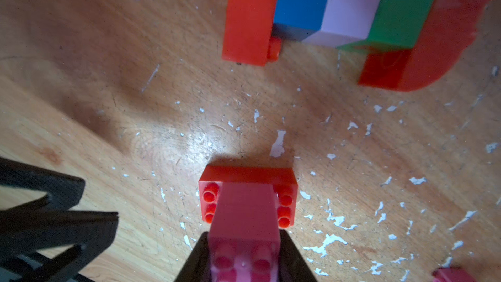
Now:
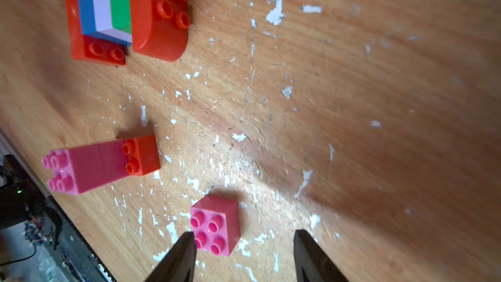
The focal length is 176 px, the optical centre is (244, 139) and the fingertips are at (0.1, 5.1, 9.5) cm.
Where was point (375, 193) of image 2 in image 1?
out of view
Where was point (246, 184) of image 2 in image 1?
[405, 220]
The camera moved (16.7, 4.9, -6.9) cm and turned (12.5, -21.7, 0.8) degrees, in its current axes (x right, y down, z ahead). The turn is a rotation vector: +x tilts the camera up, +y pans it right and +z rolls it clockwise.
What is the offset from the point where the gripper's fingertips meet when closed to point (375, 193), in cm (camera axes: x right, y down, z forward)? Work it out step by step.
Match in image 1: out of view, so can't triangulate
Depth by eye ≈ 10.1 cm
Right of the camera ≈ 7.5 cm
Down from the camera ≈ 2.9 cm
From the fingertips = (right, down, depth) - fingertips = (7.5, 2.9, 10.1) - (0.1, 5.1, 9.5) = (7.4, -2.2, 0.6) cm
Between the fingers? no
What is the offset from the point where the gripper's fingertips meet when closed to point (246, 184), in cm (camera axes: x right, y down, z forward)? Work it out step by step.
Match in image 1: (405, 220)
Lens distortion: small
With the camera's turn undone = (405, 220) rotated by (-12.5, 21.7, -0.8) degrees = (692, 365)
Shift in x = 692 - 246 = 446 px
Pixels from centre = 692 - 244 = 448 px
Depth = (focal length * move right - pixels from centre * move ahead) / shift = (176 * 16.7 - 448 * (-6.9)) / 446 = (2939.2 - (-3091.2)) / 446 = 6030.4 / 446 = 13.5 cm
Right of the camera ≈ 0.2 cm
Down from the camera ≈ 3.2 cm
From the fingertips = (right, down, depth) - fingertips = (0.2, 3.2, 13.5) - (0.1, 5.1, 9.5) = (0.1, -1.9, 4.0) cm
Between the fingers? no
